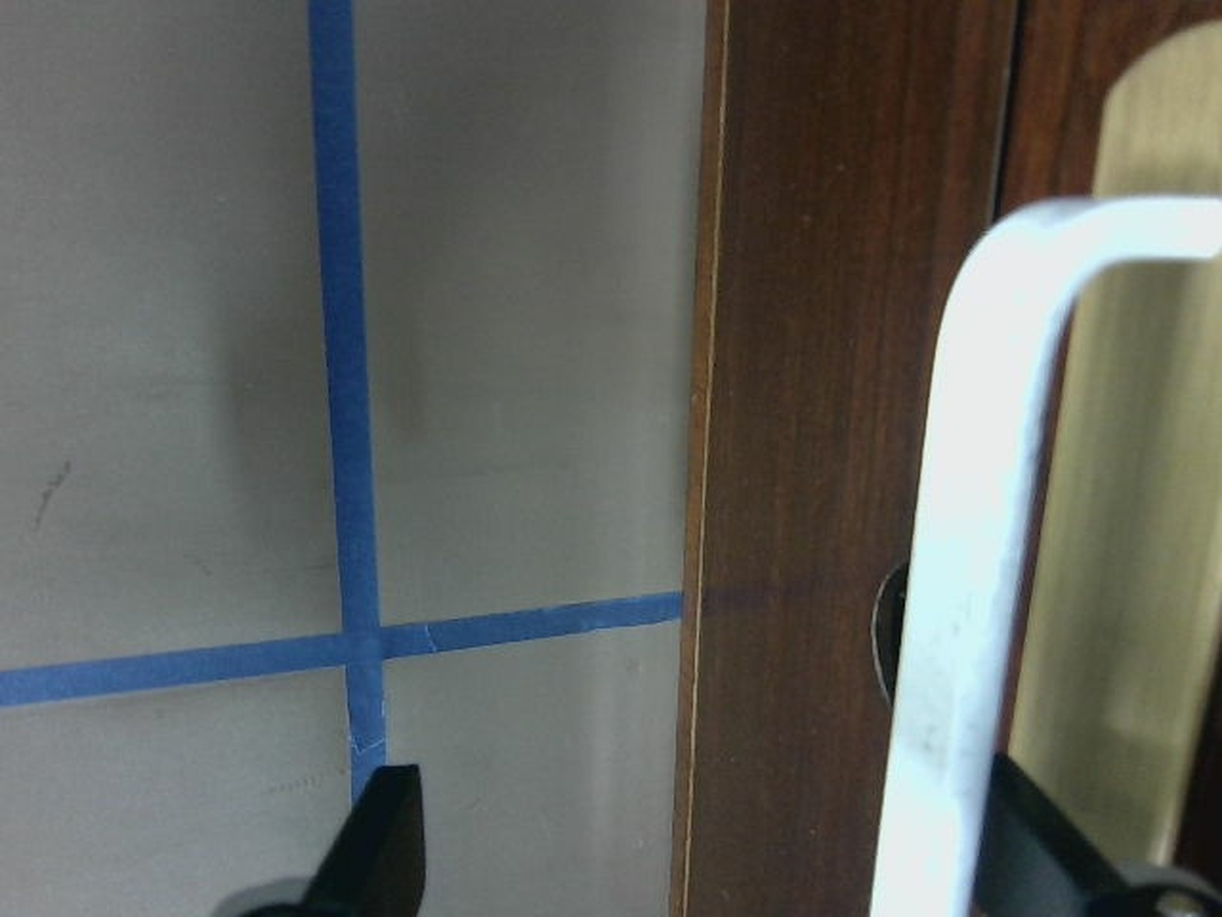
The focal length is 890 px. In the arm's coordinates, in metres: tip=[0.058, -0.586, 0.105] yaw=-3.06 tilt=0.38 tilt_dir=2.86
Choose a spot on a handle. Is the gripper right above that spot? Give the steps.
Handle: at (1020, 277)
Going straight down, the gripper lands at: (524, 570)
Offset right in the picture: about 0.023 m
Offset up in the picture: about 0.089 m
Picture right, in the arm's axes = (cos(yaw), sin(yaw)) = (cos(-3.06), sin(-3.06)) = (-0.997, -0.082)
Picture up, in the arm's axes = (-sin(yaw), cos(yaw)) = (0.082, -0.997)
Move = offset right * picture right + offset up * picture up = 0.023 * (-0.997, -0.082) + 0.089 * (0.082, -0.997) = (-0.016, -0.091) m
Goal = tip + move = (0.058, -0.586) + (-0.016, -0.091) = (0.042, -0.677) m
Length of the move = sqrt((-0.016)^2 + (-0.091)^2) = 0.092 m
Lined up (within 0.02 m)? 0.092 >= 0.02, so no
